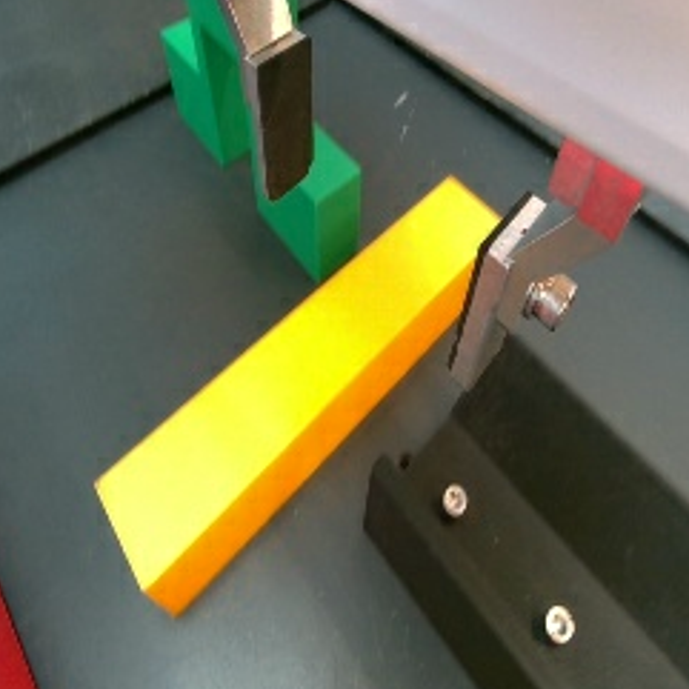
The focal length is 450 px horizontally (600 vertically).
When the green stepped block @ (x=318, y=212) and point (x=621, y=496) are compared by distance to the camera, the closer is point (x=621, y=496).
